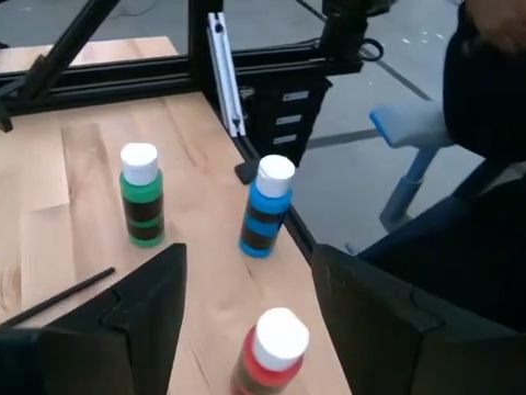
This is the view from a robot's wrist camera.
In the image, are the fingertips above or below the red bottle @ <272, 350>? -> above
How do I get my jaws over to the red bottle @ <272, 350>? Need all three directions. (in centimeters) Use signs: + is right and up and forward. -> (1.5, -7.3, 4.2)
